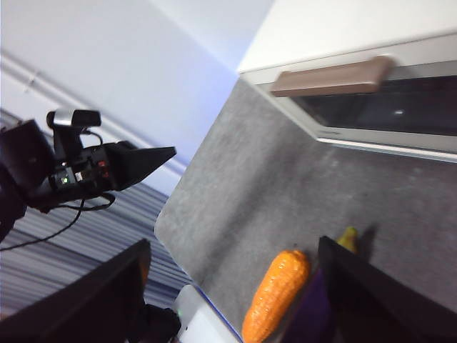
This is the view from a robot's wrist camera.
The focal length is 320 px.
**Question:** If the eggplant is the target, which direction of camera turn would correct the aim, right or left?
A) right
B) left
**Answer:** A

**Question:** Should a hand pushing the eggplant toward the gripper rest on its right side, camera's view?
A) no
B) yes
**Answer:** B

